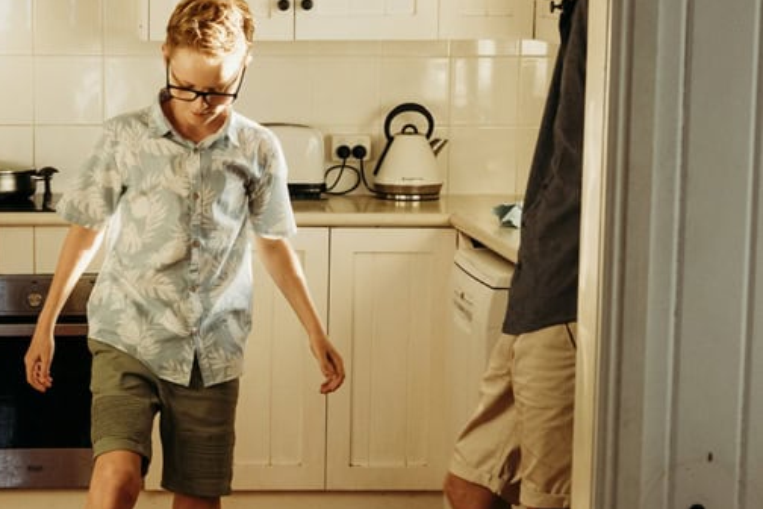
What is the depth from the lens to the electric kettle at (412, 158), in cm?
593.4
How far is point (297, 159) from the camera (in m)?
5.91
